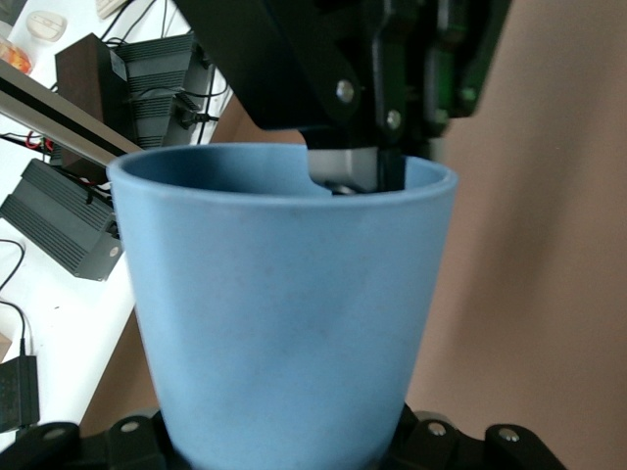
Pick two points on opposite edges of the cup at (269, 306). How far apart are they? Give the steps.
Real size ≈ 7.2 cm
Opposite edges: (135, 306), (428, 306)
Size in the image = 428 - 135 = 293 px
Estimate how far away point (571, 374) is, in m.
0.396
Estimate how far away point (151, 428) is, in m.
0.107
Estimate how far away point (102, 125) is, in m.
0.419
